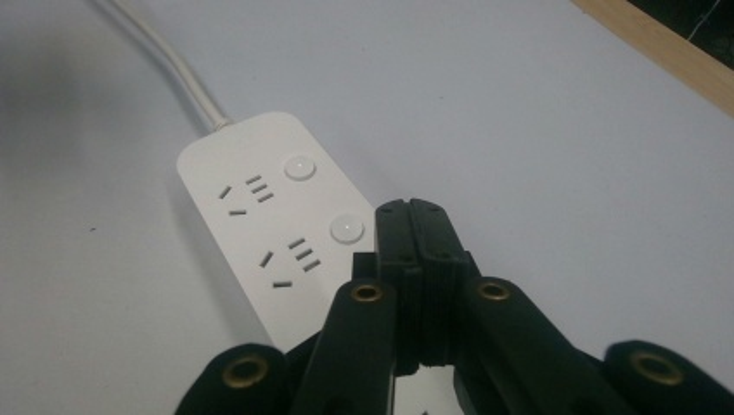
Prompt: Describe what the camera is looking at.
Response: A power strip with its cord lies on a pale, flat surface, with round buttons beside its sockets. A dark gripper with brass-coloured fittings reaches in from the bottom of the view and covers part of it. A light wooden edge shows in the top right corner.

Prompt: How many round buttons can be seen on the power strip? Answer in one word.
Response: Two

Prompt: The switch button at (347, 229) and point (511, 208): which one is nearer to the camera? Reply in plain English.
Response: Closer: the switch button at (347, 229)

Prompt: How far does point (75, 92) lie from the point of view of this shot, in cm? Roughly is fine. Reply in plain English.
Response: It's 25 cm away.

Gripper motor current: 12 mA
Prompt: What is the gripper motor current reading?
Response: 12 mA

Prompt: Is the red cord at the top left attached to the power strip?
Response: Yes, but the cord is white, not red.

